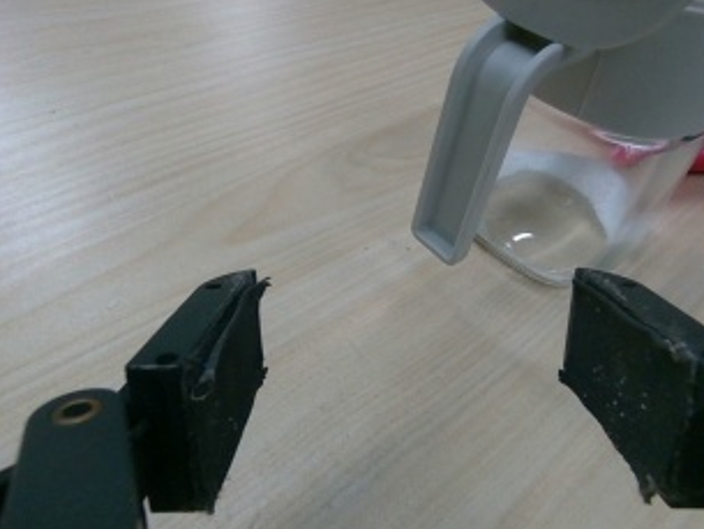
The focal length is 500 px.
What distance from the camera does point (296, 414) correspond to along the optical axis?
148mm

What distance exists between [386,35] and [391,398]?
287 mm

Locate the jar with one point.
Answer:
(582, 128)

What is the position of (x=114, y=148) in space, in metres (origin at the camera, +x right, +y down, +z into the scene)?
(-0.108, -0.053, 0.234)

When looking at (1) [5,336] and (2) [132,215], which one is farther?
(2) [132,215]

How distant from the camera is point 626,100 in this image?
13.4 centimetres

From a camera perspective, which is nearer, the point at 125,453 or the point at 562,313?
the point at 125,453

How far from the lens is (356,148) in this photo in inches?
9.81

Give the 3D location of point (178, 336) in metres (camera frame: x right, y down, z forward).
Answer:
(-0.025, 0.011, 0.075)

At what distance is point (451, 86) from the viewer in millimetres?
137

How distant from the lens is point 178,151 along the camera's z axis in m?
0.24

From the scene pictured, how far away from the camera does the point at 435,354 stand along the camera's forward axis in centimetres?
16.7

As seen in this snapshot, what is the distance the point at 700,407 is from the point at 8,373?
172 mm

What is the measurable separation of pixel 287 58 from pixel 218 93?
0.06 metres

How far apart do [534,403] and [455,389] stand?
2.5 centimetres

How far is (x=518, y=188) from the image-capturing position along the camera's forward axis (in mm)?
234

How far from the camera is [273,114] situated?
0.874 feet

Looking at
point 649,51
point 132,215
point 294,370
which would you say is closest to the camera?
point 649,51
